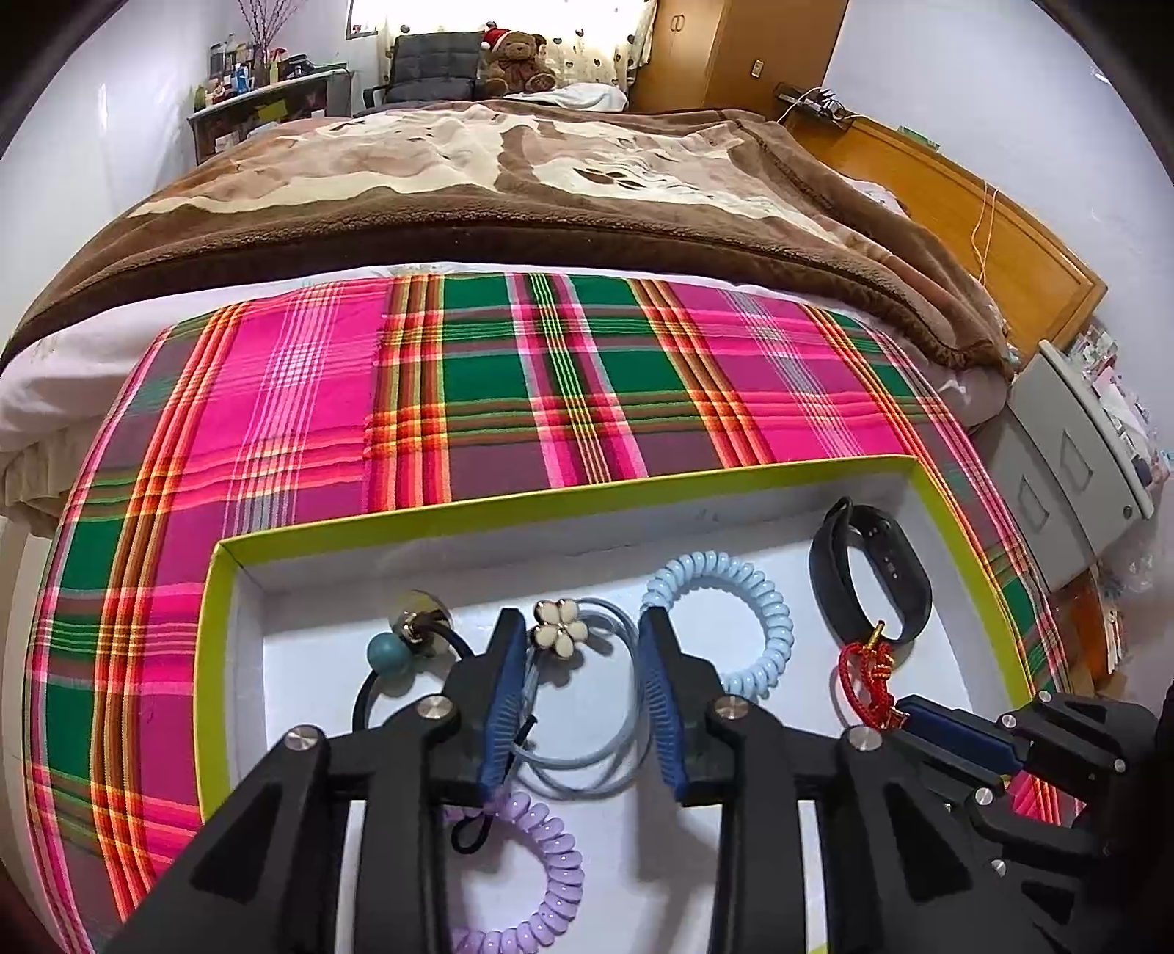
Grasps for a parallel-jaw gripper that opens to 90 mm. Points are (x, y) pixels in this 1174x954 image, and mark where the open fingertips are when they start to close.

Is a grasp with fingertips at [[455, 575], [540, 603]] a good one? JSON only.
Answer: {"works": false, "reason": "finger_hits_object"}

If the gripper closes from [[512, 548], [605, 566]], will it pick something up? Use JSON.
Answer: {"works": false, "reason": "misses"}

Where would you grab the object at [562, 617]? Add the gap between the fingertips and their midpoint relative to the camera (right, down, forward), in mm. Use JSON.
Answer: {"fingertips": [[500, 615], [615, 658]], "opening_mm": 37, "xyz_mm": [-7, 39, 130]}

